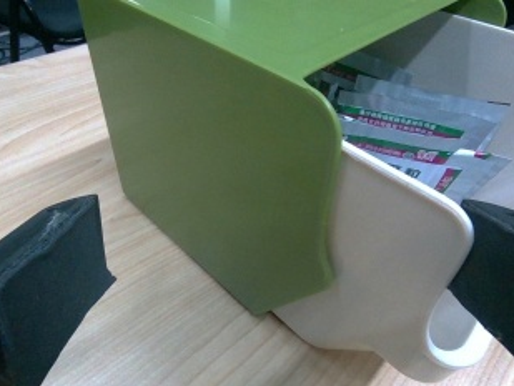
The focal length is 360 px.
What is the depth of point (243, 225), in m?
0.147
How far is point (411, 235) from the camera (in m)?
0.084
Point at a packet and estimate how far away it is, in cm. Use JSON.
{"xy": [381, 112], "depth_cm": 16.8}
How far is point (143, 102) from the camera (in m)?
0.158
